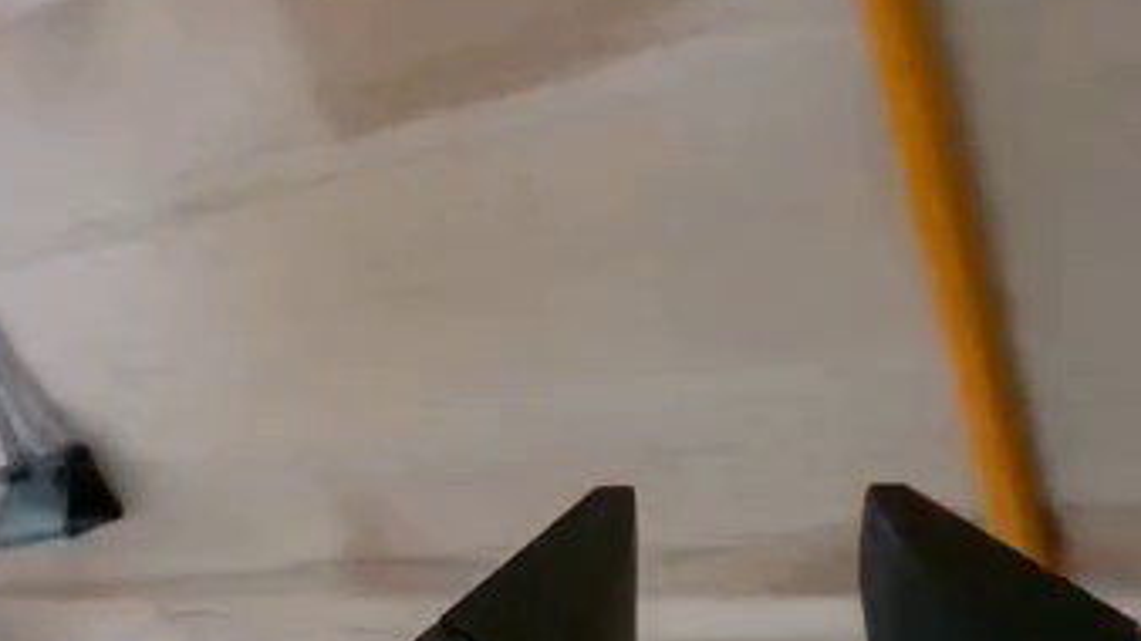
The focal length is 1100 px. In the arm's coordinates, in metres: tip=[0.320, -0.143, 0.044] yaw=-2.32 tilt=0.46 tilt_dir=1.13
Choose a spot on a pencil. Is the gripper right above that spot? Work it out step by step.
Pencil: pixel (933, 214)
Spot straight below the gripper: (919, 308)
Offset right in the image ~ 0.001 m
Offset up in the image ~ 0.016 m
Image right, in the arm's axes = (cos(yaw), sin(yaw)) = (cos(-2.32), sin(-2.32)) = (-0.681, -0.732)
Image up, in the arm's axes = (-sin(yaw), cos(yaw)) = (0.732, -0.681)
Move = offset right * image right + offset up * image up = 0.001 * (-0.681, -0.732) + 0.016 * (0.732, -0.681) = (0.011, -0.012) m
Goal = tip + move = (0.320, -0.143) + (0.011, -0.012) = (0.331, -0.155) m
Length of the move = sqrt(0.011**2 + (-0.012)**2) = 0.016 m
Lined up (within 0.02 m)? 0.016 < 0.02, so yes
